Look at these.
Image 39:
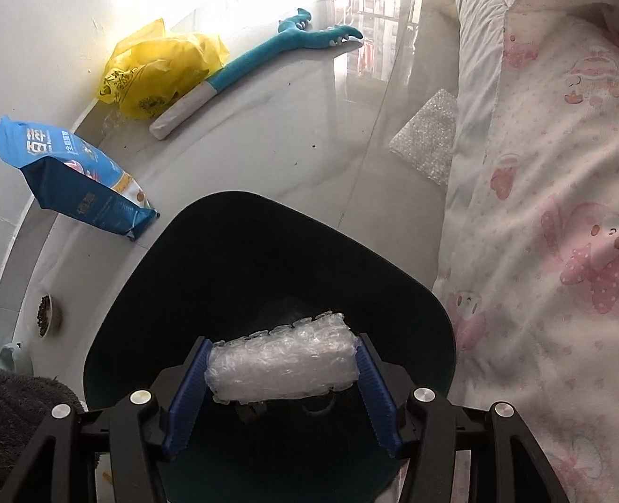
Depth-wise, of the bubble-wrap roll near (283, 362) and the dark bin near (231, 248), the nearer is the bubble-wrap roll.
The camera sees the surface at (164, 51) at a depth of 19.8 inches.
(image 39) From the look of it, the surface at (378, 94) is 23.5 inches from the camera.
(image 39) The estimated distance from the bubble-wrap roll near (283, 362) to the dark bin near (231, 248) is 5.8 inches.
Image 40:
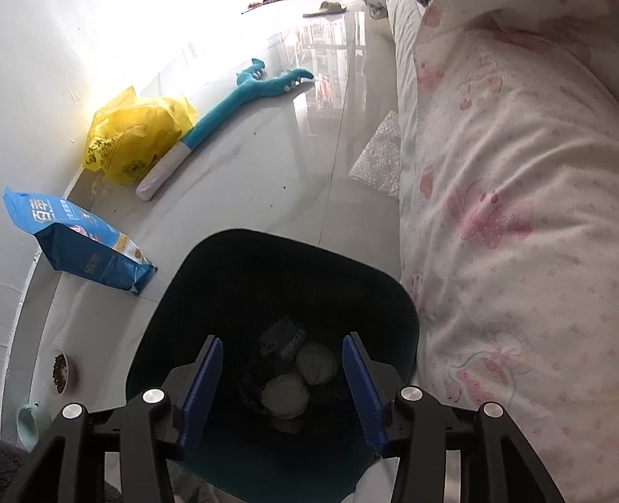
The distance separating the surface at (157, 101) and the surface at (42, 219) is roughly 18.8 inches.
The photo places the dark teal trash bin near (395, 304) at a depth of 8.9 inches.
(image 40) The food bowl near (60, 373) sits 18.9 inches from the camera.
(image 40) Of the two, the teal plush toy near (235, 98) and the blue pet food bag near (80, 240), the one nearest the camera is the blue pet food bag.
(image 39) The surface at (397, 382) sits 3.3 inches from the camera.
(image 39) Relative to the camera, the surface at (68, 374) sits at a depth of 17.0 inches.
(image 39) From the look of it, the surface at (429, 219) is 19.1 inches from the camera.
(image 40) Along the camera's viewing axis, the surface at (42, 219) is 12.8 inches out.
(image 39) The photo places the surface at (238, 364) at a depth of 4.0 inches.
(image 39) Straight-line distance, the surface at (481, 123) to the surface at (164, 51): 26.7 inches.
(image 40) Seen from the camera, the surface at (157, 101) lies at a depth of 25.1 inches.
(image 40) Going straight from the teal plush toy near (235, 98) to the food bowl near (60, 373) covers 36.2 inches.
